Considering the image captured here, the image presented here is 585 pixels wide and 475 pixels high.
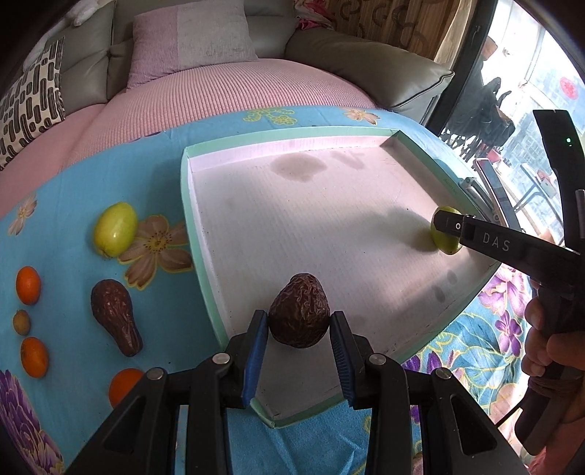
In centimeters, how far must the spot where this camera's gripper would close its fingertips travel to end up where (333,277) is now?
4.6

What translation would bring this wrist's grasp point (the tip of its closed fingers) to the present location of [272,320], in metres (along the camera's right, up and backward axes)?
(-0.013, 0.000, 0.010)

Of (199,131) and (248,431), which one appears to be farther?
(199,131)

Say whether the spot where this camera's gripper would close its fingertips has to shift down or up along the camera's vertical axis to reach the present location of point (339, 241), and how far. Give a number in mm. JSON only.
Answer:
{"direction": "up", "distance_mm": 48}

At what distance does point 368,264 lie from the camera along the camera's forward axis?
172mm

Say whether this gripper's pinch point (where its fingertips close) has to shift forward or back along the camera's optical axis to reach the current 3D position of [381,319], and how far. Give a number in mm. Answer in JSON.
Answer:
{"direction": "forward", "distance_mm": 20}

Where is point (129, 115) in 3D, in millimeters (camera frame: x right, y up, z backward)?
(-313, 268, -270)

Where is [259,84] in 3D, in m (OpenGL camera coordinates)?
(-0.075, 0.351, -0.352)

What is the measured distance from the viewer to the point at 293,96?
354 millimetres

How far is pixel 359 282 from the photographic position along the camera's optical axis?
0.163m

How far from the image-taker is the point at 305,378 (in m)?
0.124

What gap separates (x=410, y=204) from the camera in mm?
222

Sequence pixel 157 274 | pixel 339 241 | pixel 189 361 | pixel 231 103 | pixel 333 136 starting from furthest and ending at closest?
1. pixel 231 103
2. pixel 333 136
3. pixel 339 241
4. pixel 157 274
5. pixel 189 361

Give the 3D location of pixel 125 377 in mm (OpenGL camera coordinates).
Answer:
(-99, -69, -88)

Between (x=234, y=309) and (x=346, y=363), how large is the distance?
0.084 m

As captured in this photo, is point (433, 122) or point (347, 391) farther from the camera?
point (433, 122)

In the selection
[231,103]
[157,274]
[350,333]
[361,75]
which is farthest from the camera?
[361,75]

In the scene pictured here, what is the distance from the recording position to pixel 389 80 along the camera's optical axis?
40.8 cm

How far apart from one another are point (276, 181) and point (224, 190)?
50 millimetres

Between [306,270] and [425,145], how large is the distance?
35.5 cm

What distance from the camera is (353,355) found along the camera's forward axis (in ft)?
0.267

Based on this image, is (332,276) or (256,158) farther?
(256,158)

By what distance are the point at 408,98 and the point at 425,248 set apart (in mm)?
495

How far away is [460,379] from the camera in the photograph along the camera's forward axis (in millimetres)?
133

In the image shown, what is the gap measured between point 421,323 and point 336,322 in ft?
0.308

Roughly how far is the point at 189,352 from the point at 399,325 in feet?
0.485

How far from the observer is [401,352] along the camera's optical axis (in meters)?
0.136
